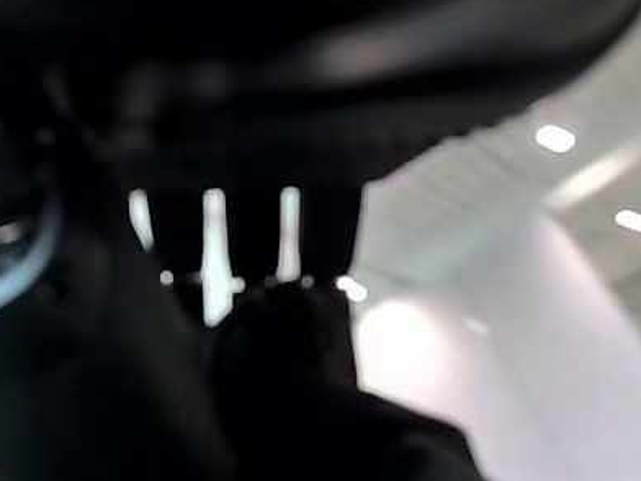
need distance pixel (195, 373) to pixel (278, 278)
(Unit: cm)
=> Close to 5.7 cm.
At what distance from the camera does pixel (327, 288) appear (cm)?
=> Estimated at 12.1 cm.
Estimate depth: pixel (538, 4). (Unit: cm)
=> Close to 6.2 cm.
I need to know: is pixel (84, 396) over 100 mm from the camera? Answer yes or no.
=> No.
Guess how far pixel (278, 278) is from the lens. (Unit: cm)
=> About 12.4 cm from the camera.
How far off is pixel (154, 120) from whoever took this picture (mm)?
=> Close to 63 mm.
